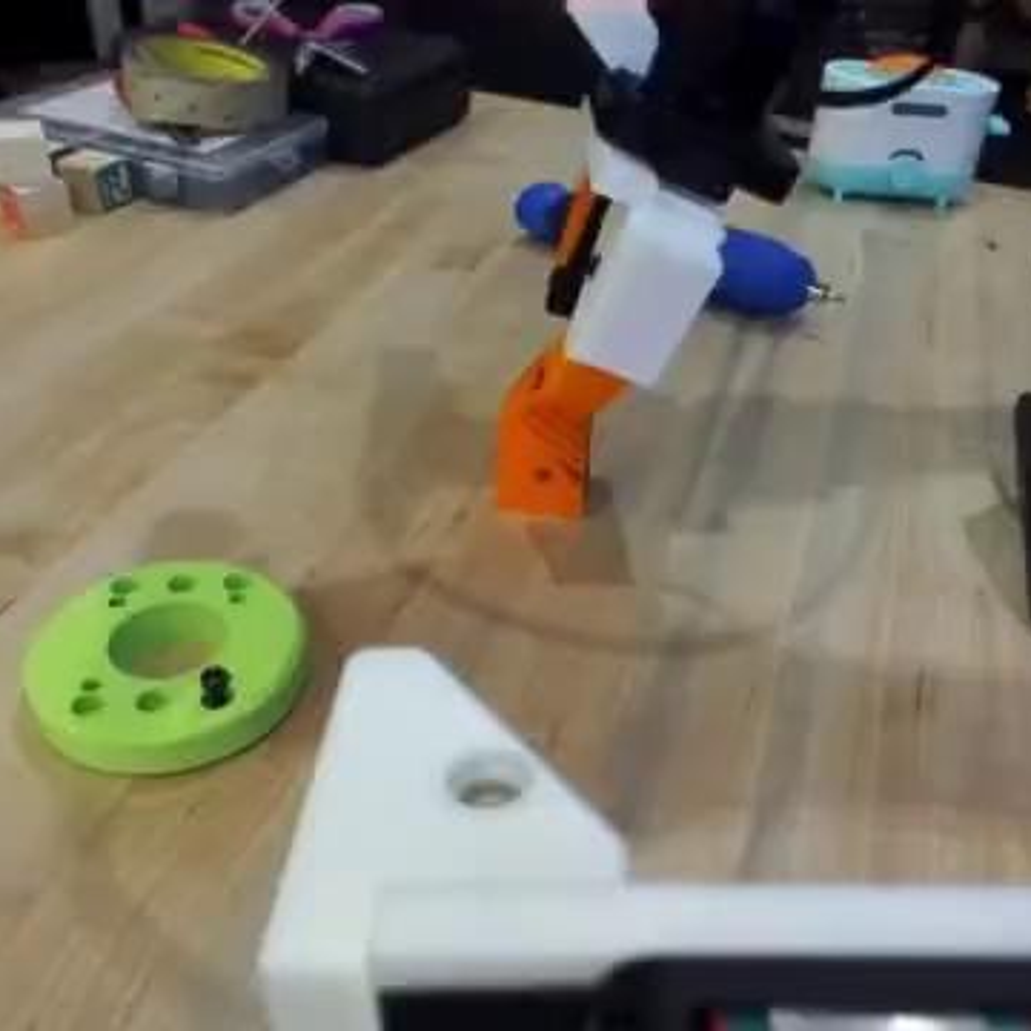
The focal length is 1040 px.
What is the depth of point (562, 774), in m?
0.349
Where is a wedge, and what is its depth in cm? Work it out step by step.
Pixel: (545, 428)
Endpoints: (499, 414), (589, 444)
Apparent size = sqrt((589 - 499)^2 + (444 - 414)^2) = 95 px
Real size: about 4.0 cm
Distance from the camera = focal length * real size / apparent size = 1040 * 4.0 / 95 = 43.8 cm
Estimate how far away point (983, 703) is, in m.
0.397
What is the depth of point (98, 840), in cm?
31.2
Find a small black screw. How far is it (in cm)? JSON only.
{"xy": [213, 688], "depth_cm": 33.5}
